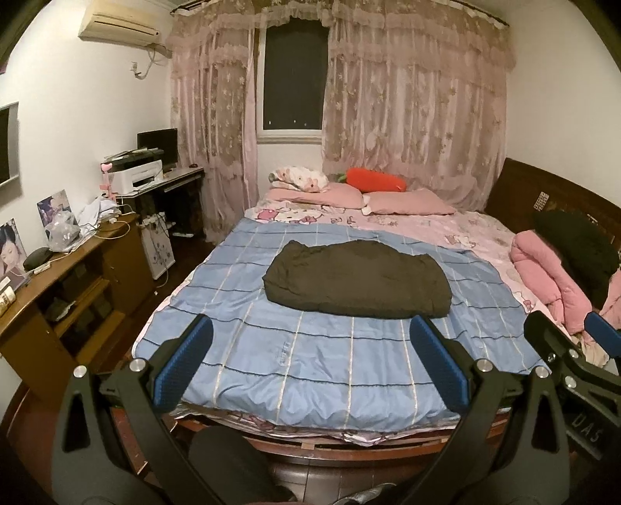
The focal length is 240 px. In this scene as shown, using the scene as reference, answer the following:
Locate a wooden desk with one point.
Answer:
(78, 264)

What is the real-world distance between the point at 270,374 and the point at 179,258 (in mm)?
1706

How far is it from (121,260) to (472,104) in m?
2.772

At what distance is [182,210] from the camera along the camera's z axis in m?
1.909

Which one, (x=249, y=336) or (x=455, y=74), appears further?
(x=455, y=74)

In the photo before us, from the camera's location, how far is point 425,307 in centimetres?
65.3

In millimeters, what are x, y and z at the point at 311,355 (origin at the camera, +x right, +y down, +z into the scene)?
(2, 275, 560)

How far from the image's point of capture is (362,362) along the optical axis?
0.541 metres

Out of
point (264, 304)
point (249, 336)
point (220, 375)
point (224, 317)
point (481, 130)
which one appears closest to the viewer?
point (220, 375)

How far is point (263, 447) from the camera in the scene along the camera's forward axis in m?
0.491

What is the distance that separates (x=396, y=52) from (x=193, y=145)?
192.5 centimetres

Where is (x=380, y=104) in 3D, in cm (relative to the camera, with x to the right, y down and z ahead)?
(53.9, -109.2, 154.5)

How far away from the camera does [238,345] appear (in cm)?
55.5

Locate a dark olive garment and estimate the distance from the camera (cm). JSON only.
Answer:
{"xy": [355, 282], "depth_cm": 72.1}

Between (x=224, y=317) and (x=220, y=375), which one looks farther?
(x=224, y=317)

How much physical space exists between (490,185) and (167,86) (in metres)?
3.137

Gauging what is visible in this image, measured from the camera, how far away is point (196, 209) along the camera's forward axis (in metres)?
2.013

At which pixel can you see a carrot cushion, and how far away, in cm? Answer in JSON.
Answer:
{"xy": [375, 180], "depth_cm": 173.8}

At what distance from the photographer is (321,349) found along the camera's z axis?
57.9 centimetres

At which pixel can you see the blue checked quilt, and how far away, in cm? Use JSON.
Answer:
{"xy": [311, 361], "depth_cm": 54.1}

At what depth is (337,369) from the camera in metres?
0.523
